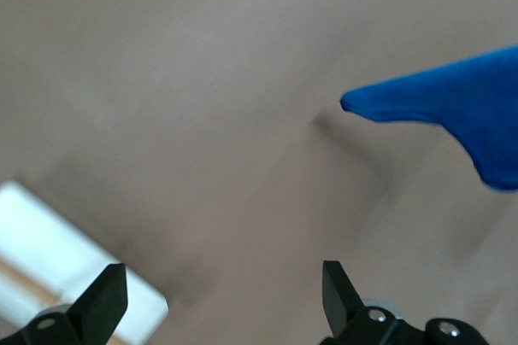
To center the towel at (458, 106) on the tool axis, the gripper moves 0.233 m to the right and 0.085 m up.
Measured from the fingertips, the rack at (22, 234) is 0.325 m away.
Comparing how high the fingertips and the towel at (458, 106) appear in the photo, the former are lower.
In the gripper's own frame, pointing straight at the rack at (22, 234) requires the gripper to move down.
